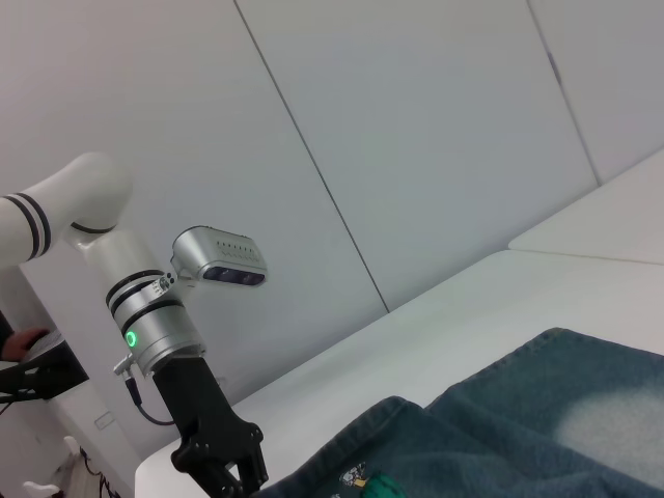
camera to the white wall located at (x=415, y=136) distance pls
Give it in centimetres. Close to 88.4cm.
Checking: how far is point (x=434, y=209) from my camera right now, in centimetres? Its depth is about 90.7cm.
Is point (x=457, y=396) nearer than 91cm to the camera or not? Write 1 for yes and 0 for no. 1
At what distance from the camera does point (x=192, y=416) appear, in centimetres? Approximately 51.3cm.
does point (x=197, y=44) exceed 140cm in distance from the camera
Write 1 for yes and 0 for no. 0
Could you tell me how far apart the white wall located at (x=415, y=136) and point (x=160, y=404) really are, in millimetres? It comes to 500mm.
